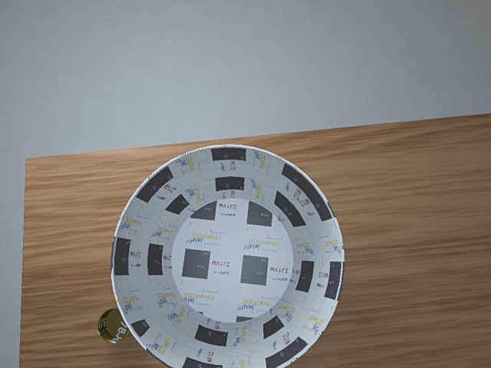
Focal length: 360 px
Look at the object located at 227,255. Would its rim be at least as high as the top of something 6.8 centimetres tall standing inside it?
Yes.
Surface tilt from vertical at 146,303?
11 degrees.
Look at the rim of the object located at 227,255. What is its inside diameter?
23.2 centimetres.
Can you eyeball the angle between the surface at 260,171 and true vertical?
10 degrees.
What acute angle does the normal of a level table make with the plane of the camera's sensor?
77 degrees.
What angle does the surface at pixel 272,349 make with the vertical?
9 degrees.
